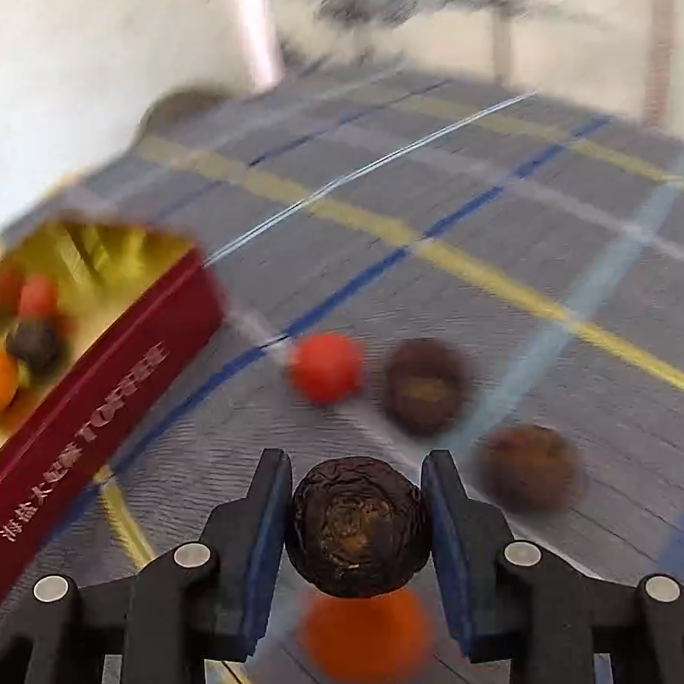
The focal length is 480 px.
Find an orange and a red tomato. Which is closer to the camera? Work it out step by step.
Orange: pixel (364, 635), depth ≈ 11.8 cm
Red tomato: pixel (326, 368), depth ≈ 19.7 cm
Compare the depths: 11.8 < 19.7
Closer: orange
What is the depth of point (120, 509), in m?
0.180
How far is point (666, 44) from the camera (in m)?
0.532
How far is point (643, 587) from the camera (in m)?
0.066
